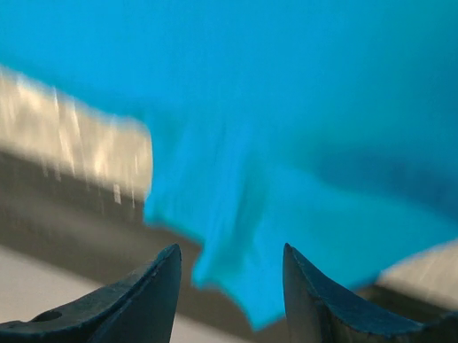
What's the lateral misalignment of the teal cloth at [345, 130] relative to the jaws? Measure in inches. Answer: 2.3 inches right
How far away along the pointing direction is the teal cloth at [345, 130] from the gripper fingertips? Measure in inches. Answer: ~2.8 inches
